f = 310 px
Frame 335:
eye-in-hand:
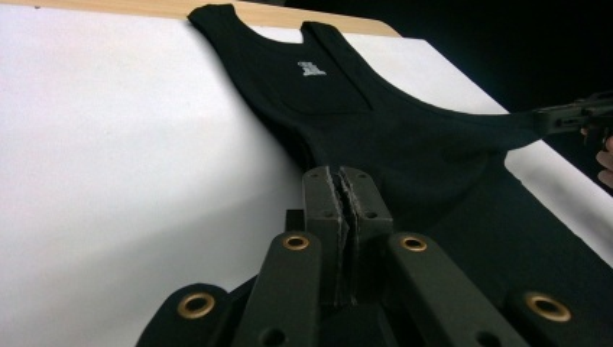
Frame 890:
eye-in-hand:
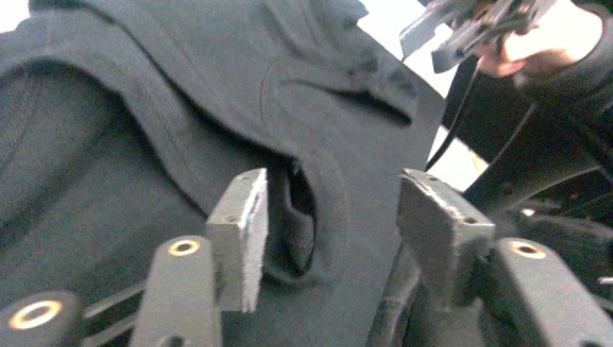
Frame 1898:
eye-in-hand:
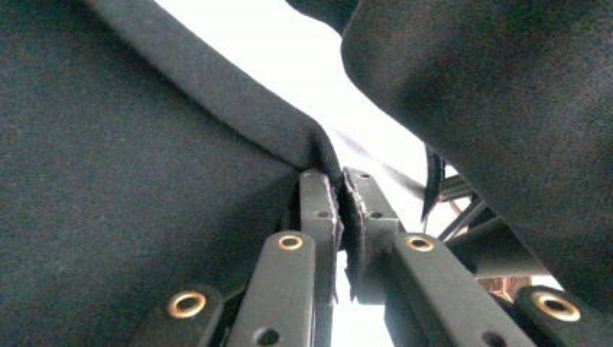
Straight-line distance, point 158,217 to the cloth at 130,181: 1.3 centimetres.
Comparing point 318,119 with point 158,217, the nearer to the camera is point 158,217.
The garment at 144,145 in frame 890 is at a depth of 15.2 centimetres.
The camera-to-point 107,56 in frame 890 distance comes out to 13.1 centimetres.
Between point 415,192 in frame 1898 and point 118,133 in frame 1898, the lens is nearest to point 118,133 in frame 1898.
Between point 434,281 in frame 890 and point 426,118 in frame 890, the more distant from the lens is point 426,118 in frame 890.
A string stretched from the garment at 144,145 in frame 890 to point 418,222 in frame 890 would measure 13.0 centimetres.
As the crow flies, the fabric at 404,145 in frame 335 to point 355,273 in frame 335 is 23.9 centimetres.
